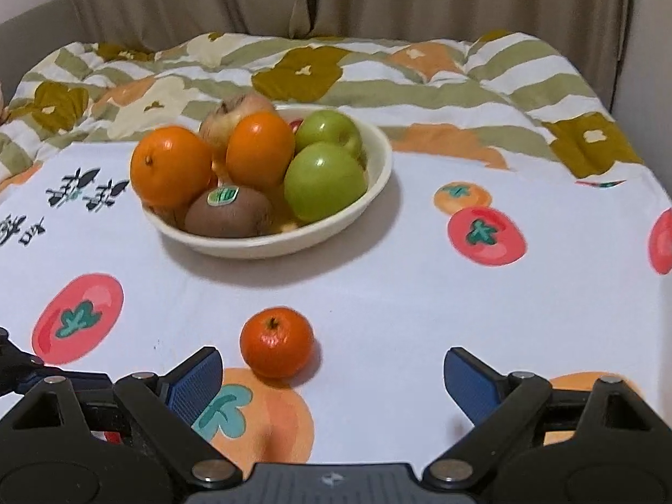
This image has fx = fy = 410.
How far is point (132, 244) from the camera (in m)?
0.305
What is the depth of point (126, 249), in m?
0.301
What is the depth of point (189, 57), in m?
1.249
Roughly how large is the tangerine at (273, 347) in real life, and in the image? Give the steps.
Real span ≈ 4.1 cm
Opposite edges: (249, 367), (308, 320)
Apparent span = √((308 − 249)² + (367 − 320)²) = 75 px
